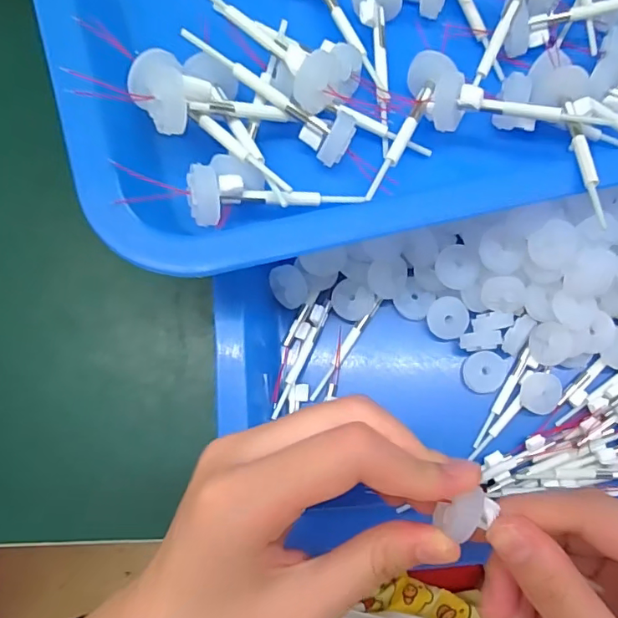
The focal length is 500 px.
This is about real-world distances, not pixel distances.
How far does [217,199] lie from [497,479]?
175 millimetres

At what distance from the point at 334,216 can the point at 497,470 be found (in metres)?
0.141

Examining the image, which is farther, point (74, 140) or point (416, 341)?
point (416, 341)

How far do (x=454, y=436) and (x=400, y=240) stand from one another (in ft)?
0.328

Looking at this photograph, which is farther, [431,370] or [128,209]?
[431,370]

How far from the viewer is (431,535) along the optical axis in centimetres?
14.6

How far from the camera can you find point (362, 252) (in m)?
0.238

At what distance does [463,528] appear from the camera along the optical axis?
0.473 feet

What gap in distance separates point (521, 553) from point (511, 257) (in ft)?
0.424

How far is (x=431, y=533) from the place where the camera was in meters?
0.147

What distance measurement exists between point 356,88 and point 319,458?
0.518 ft

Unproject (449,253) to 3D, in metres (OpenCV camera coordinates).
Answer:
(0.067, -0.024, 0.232)

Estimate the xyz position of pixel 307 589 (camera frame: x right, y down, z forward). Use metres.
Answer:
(0.000, 0.089, 0.151)

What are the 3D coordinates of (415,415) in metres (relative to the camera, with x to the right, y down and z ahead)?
(0.055, 0.055, 0.247)

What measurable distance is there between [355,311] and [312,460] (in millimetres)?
116

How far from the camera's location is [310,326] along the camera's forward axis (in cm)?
25.3

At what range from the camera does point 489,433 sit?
23.5 cm

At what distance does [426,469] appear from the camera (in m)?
0.145

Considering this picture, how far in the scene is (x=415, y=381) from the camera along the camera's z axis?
0.818 ft

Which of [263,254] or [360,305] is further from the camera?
[360,305]

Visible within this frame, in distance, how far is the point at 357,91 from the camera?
0.226m
